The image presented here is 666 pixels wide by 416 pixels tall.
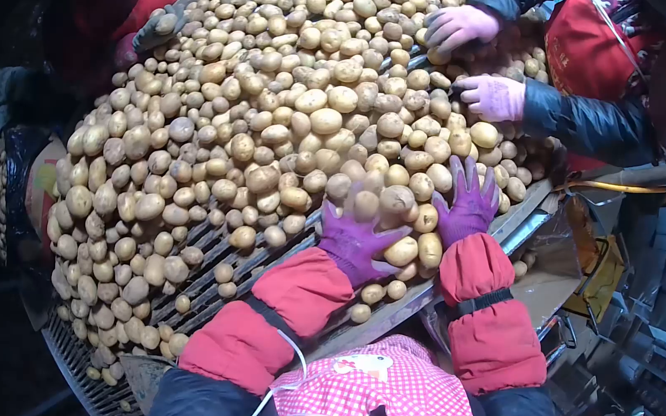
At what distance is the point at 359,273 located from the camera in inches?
15.30

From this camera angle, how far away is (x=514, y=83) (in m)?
0.326

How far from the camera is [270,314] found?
316mm

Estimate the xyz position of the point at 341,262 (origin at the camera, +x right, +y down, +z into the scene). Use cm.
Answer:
(1.3, 8.2, 37.9)

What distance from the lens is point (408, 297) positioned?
41.0cm

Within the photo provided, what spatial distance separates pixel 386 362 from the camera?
0.805 ft

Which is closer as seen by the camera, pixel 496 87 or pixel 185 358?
pixel 185 358

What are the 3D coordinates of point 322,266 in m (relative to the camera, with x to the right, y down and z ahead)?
(-0.015, 0.083, 0.359)

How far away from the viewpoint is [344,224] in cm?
39.5

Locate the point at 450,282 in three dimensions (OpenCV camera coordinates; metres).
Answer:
(0.173, 0.109, 0.339)

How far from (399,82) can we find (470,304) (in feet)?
1.243

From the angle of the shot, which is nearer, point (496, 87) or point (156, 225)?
point (496, 87)

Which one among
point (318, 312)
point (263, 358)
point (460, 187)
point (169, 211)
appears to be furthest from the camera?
point (169, 211)

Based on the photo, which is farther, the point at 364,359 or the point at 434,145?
the point at 434,145

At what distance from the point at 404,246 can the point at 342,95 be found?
0.264 meters

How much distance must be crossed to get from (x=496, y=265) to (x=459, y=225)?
0.302ft

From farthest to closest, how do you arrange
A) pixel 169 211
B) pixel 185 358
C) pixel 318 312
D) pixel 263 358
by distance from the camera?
pixel 169 211 > pixel 318 312 > pixel 263 358 > pixel 185 358

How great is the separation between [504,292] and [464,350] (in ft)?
0.336

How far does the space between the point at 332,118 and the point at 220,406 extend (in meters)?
0.426

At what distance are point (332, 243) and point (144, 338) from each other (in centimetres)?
48.0

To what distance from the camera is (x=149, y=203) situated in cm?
38.7

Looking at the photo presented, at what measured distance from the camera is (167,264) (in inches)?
17.12

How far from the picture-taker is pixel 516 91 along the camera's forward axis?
324 millimetres
